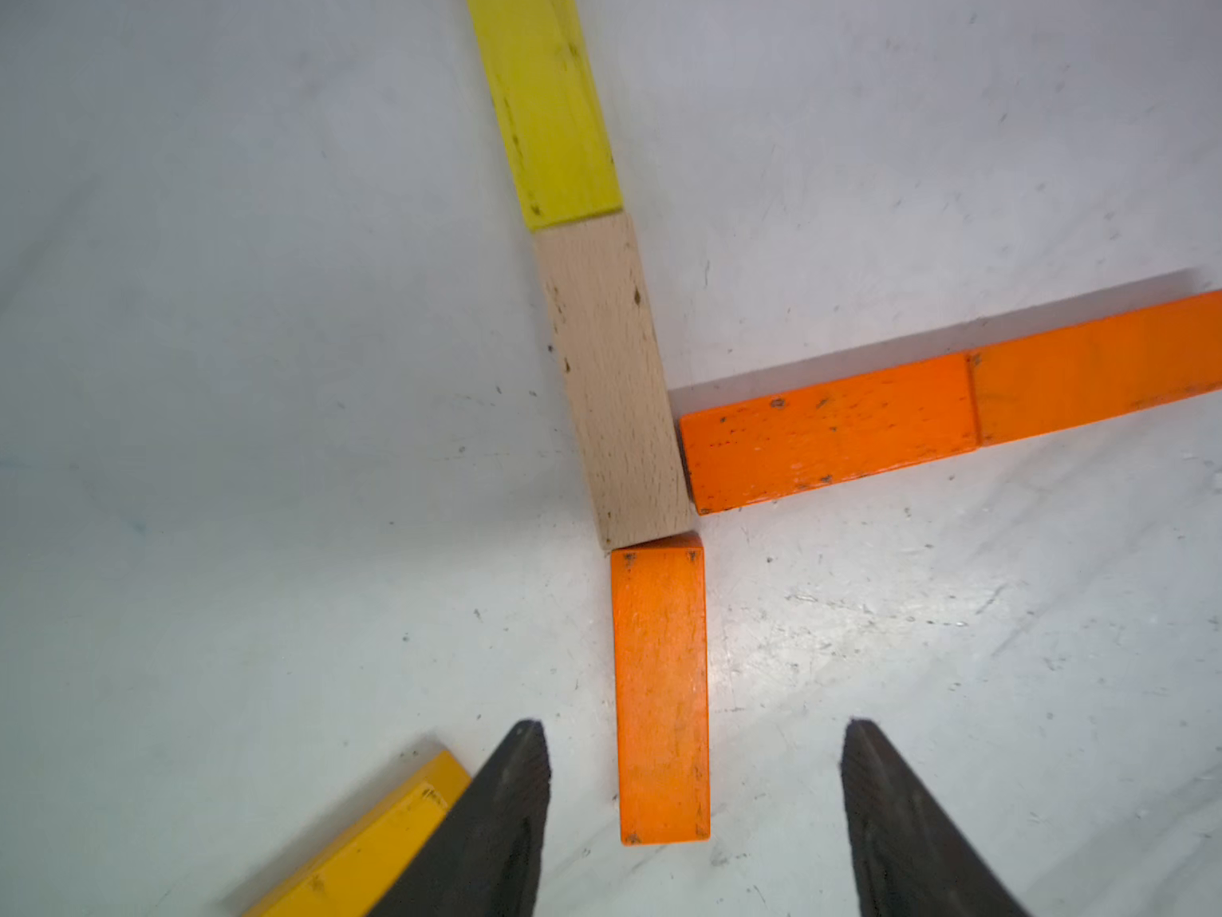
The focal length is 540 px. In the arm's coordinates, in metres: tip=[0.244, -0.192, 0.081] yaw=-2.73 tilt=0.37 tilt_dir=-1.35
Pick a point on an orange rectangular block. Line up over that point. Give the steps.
Orange rectangular block: pixel (653, 572)
Where the gripper would land: (667, 596)
Offset right in the picture ≈ -0.004 m
Offset up in the picture ≈ 0.006 m
Picture right, in the arm's axes = (cos(yaw), sin(yaw)) = (cos(-2.73), sin(-2.73)) = (-0.916, -0.400)
Picture up, in the arm's axes = (-sin(yaw), cos(yaw)) = (0.400, -0.916)
Move = offset right · picture right + offset up · picture up = -0.004 · (-0.916, -0.400) + 0.006 · (0.400, -0.916) = (0.006, -0.004) m
Target = tip + move = (0.244, -0.192) + (0.006, -0.004) = (0.250, -0.196) m
Distance to move = √(0.006² + (-0.004)²) = 0.007 m
Already lined up (within 0.02 m)? 0.007 < 0.02, so yes
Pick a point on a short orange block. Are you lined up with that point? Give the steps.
Short orange block: pixel (802, 440)
Where the gripper would land: (667, 596)
Offset right in the picture ≈ 0.040 m
Offset up in the picture ≈ 0.044 m
Picture right, in the arm's axes = (cos(yaw), sin(yaw)) = (cos(-2.73), sin(-2.73)) = (-0.916, -0.400)
Picture up, in the arm's axes = (-sin(yaw), cos(yaw)) = (0.400, -0.916)
Move = offset right · picture right + offset up · picture up = 0.040 · (-0.916, -0.400) + 0.044 · (0.400, -0.916) = (-0.019, -0.056) m
Target = tip + move = (0.244, -0.192) + (-0.019, -0.056) = (0.225, -0.248) m
Distance to move = √((-0.019)² + (-0.056)²) = 0.059 m
Lined up (within 0.02 m)? 0.059 ≥ 0.02, so no
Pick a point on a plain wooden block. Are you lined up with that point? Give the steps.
Plain wooden block: pixel (589, 256)
Where the gripper would land: (667, 596)
Offset right in the picture ≈ -0.021 m
Offset up in the picture ≈ 0.091 m
Picture right, in the arm's axes = (cos(yaw), sin(yaw)) = (cos(-2.73), sin(-2.73)) = (-0.916, -0.400)
Picture up, in the arm's axes = (-sin(yaw), cos(yaw)) = (0.400, -0.916)
Move = offset right · picture right + offset up · picture up = -0.021 · (-0.916, -0.400) + 0.091 · (0.400, -0.916) = (0.056, -0.075) m
Target = tip + move = (0.244, -0.192) + (0.056, -0.075) = (0.300, -0.267) m
Distance to move = √(0.056² + (-0.075)²) = 0.094 m
Lined up (within 0.02 m)? 0.094 ≥ 0.02, so no
